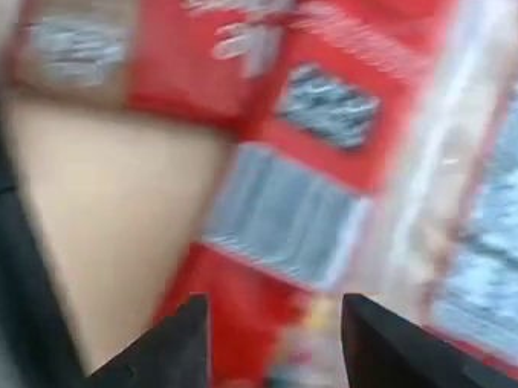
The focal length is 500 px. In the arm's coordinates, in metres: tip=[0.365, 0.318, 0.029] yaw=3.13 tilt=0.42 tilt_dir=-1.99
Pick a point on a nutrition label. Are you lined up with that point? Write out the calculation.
Nutrition label: at (505, 278)
Where the gripper would land: (271, 306)
Error right in the picture ~ 0.065 m
Error up in the picture ~ 0.006 m
Picture right, in the arm's axes = (cos(yaw), sin(yaw)) = (cos(3.13), sin(3.13)) = (-1.000, 0.012)
Picture up, in the arm's axes = (-sin(yaw), cos(yaw)) = (-0.012, -1.000)
Move = error right * picture right + error up * picture up = 0.065 * (-1.000, 0.012) + 0.006 * (-0.012, -1.000) = (-0.065, -0.005) m
New position = tip + move = (0.365, 0.318) + (-0.065, -0.005) = (0.300, 0.313) m
Length of the move = sqrt((-0.065)**2 + (-0.005)**2) = 0.065 m
Lined up (within 0.02 m)? 0.065 >= 0.02, so no
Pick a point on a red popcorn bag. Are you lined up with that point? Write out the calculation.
Red popcorn bag: at (148, 35)
Where the gripper would land: (271, 306)
Error right in the picture ~ -0.029 m
Error up in the picture ~ 0.069 m
Picture right, in the arm's axes = (cos(yaw), sin(yaw)) = (cos(3.13), sin(3.13)) = (-1.000, 0.012)
Picture up, in the arm's axes = (-sin(yaw), cos(yaw)) = (-0.012, -1.000)
Move = error right * picture right + error up * picture up = -0.029 * (-1.000, 0.012) + 0.069 * (-0.012, -1.000) = (0.028, -0.069) m
New position = tip + move = (0.365, 0.318) + (0.028, -0.069) = (0.393, 0.249) m
Length of the move = sqrt(0.028**2 + (-0.069)**2) = 0.074 m
Lined up (within 0.02 m)? 0.074 >= 0.02, so no
